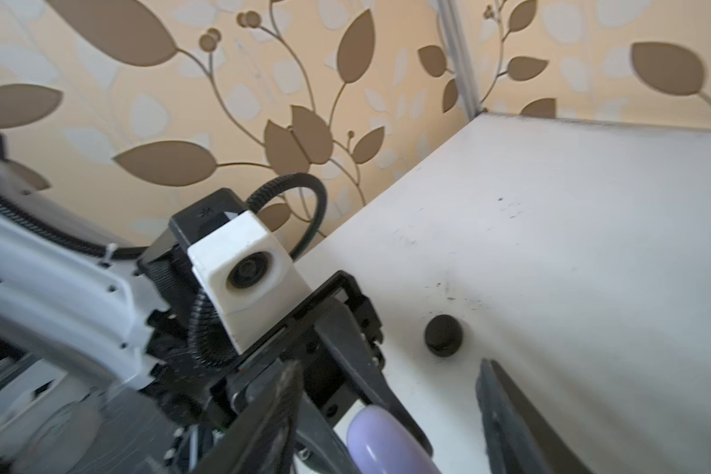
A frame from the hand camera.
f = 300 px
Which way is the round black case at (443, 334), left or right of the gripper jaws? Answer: right
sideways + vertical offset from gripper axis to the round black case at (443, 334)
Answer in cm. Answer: 7.0cm right, 20.9cm down
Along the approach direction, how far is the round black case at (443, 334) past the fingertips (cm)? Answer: roughly 20.0cm
